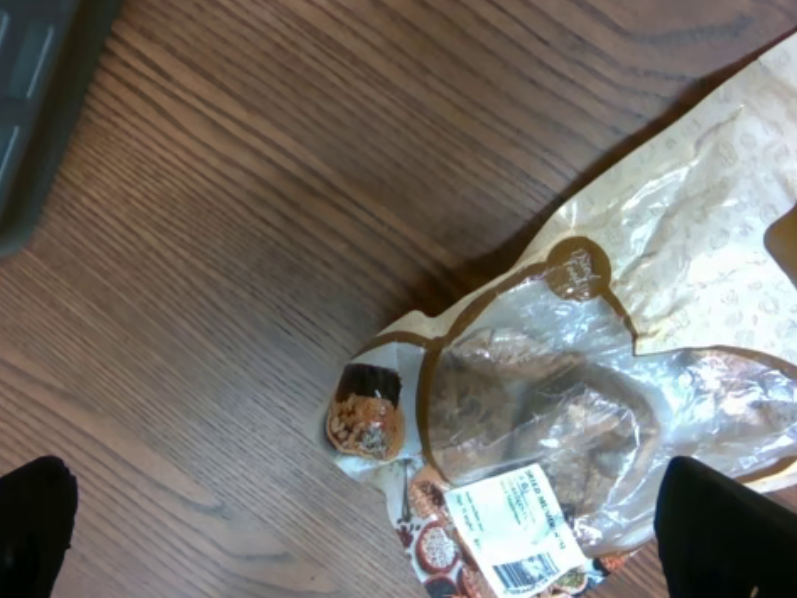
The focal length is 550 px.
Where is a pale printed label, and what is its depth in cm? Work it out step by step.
Position in the image: (517, 538)
Edge pixels: (471, 553), (559, 510)
Size in pixels = sqrt((559 - 471)^2 + (553 - 510)^2) = 98 px
True size: about 3.8 cm
Depth = focal length * true size / size in pixels = 550 * 3.8 / 98 = 21.3 cm
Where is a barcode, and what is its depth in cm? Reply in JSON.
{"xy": [532, 571], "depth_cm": 20.8}
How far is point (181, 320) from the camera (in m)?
0.248
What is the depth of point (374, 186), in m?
0.219
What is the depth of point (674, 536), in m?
0.088
